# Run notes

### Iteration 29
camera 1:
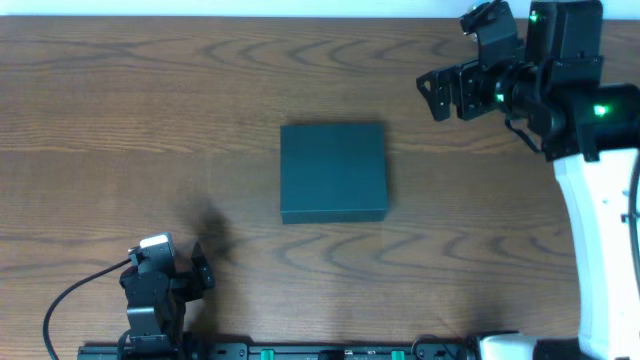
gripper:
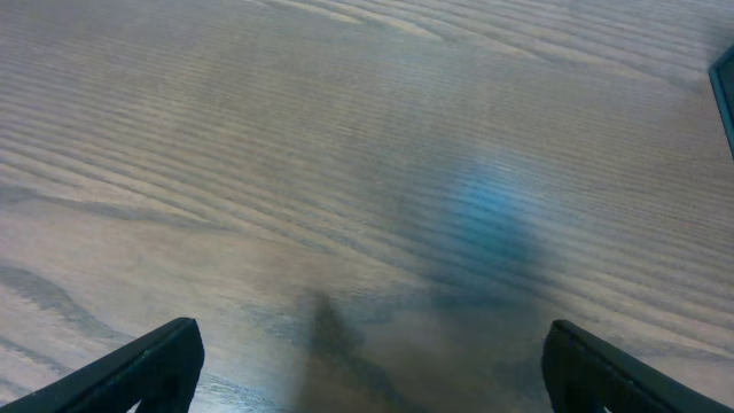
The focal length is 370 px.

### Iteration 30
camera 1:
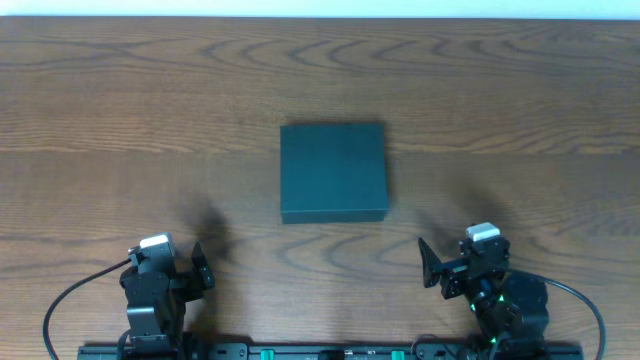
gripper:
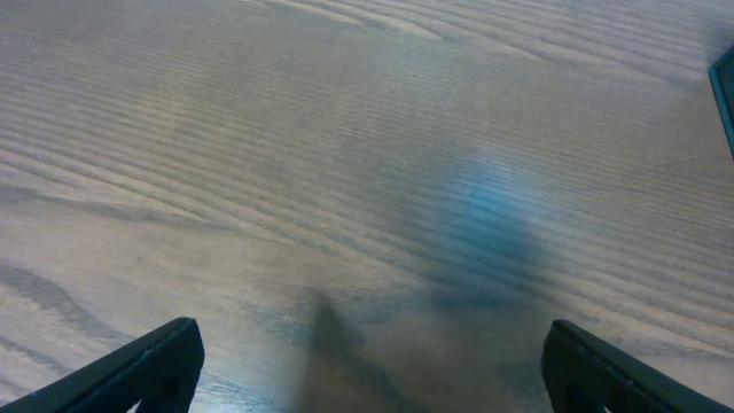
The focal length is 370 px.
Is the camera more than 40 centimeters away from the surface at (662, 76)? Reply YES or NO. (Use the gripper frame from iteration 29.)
NO.
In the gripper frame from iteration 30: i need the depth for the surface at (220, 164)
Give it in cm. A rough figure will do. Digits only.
22
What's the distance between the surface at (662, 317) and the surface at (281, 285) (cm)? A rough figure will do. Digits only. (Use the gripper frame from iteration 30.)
19
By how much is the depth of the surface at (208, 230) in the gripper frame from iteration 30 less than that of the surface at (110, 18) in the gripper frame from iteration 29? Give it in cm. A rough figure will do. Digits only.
8
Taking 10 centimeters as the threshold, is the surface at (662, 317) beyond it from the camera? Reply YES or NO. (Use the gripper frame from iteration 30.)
YES.
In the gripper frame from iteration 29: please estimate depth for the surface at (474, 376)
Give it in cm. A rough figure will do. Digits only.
17
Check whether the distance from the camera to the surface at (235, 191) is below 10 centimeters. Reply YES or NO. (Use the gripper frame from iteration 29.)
NO.
